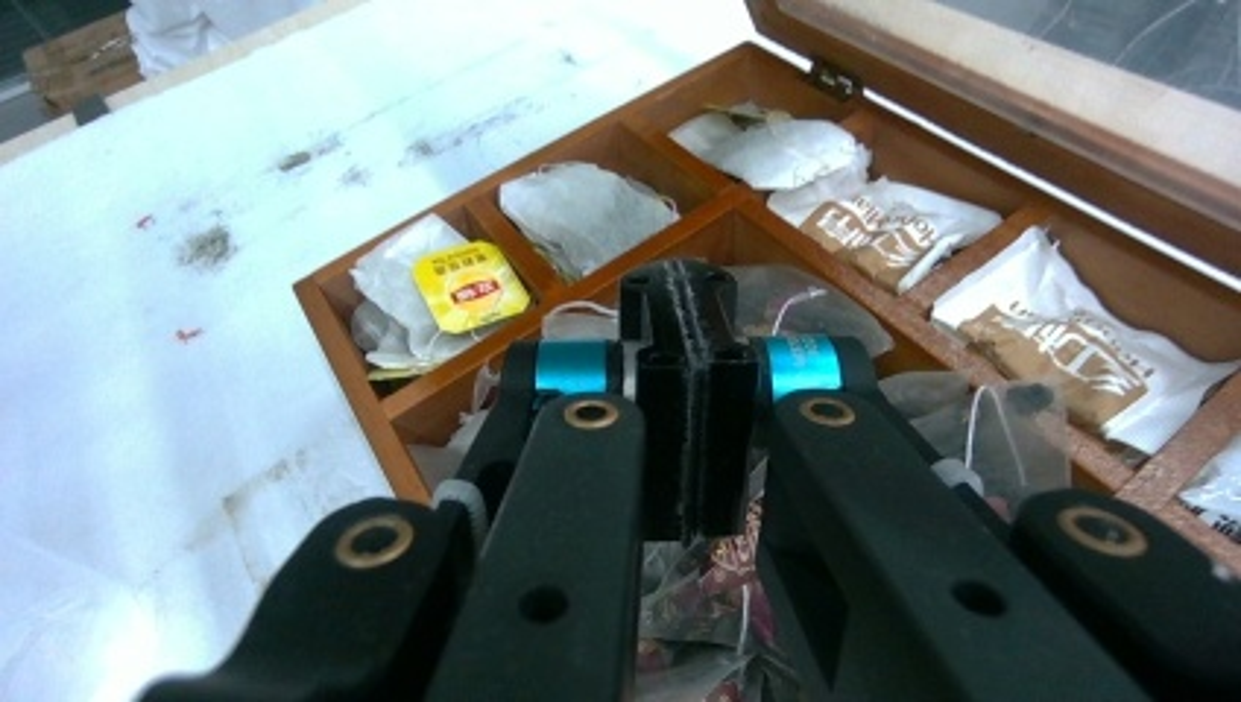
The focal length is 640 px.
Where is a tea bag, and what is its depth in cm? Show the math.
Position in the image: (586, 212)
Endpoints: (530, 238), (627, 179)
Size in the image = √((627 - 530)² + (238 - 179)²) = 114 px
True size ≈ 3.8 cm
Depth = focal length × true size / size in the image = 640 × 3.8 / 114 = 21.3 cm
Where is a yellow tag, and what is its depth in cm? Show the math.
Position in the image: (466, 282)
Endpoints: (430, 306), (509, 266)
Size in the image = √((509 - 430)² + (306 - 266)²) = 89 px
True size ≈ 2.7 cm
Depth = focal length × true size / size in the image = 640 × 2.7 / 89 = 19.4 cm
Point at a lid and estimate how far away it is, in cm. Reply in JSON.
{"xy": [1028, 74], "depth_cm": 16.4}
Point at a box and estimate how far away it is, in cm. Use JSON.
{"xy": [730, 232], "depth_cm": 19.8}
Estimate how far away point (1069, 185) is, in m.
0.177
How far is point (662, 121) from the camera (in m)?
0.240
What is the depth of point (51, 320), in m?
0.286
